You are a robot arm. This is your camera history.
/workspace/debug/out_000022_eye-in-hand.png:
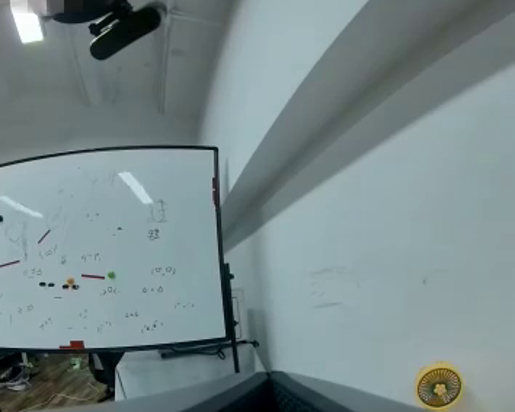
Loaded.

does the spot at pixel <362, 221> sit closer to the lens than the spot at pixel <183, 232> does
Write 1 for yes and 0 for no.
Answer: 1
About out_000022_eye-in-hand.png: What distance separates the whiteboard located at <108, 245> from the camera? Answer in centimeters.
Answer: ~78.4cm
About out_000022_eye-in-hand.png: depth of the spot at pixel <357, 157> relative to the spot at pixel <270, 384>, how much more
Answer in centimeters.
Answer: ~43.7cm
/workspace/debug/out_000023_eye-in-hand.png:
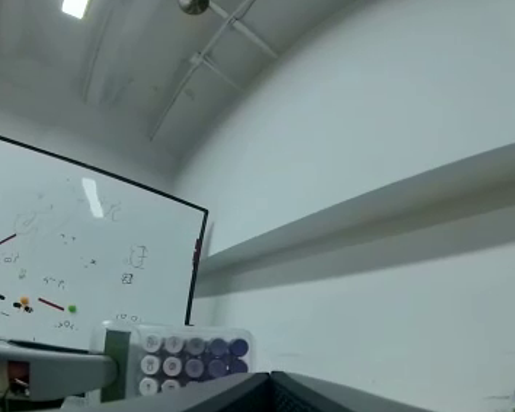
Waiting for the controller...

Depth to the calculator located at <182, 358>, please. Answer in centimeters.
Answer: ~14.8cm
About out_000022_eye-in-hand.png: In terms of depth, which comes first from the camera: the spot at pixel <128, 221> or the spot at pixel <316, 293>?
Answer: the spot at pixel <316, 293>
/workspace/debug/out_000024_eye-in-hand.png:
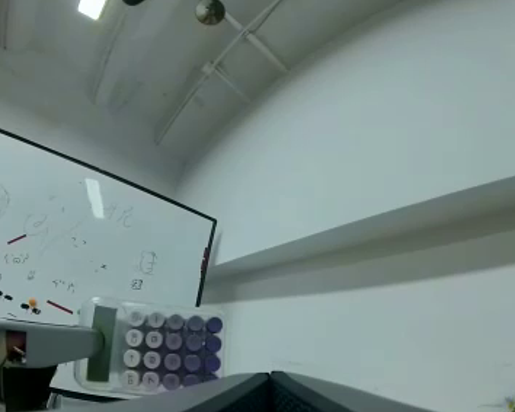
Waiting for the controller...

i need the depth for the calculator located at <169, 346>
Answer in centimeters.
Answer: ~16.7cm
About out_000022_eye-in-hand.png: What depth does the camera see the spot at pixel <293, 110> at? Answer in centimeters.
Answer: ~56.4cm
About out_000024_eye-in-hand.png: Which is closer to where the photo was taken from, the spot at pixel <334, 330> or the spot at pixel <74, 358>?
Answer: the spot at pixel <74, 358>
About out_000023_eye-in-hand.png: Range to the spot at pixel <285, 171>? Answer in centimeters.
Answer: ~81.9cm
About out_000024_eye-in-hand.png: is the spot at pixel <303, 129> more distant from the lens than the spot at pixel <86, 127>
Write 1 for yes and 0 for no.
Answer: 0
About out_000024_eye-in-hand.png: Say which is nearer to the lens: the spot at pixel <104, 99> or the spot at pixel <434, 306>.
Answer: the spot at pixel <434, 306>
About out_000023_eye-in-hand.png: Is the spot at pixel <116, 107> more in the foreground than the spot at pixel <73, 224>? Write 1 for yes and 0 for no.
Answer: 0
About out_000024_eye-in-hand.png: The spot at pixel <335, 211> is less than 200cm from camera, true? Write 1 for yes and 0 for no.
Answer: 1
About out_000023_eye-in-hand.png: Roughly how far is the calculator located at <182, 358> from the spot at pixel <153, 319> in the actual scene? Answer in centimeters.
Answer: ~74.5cm
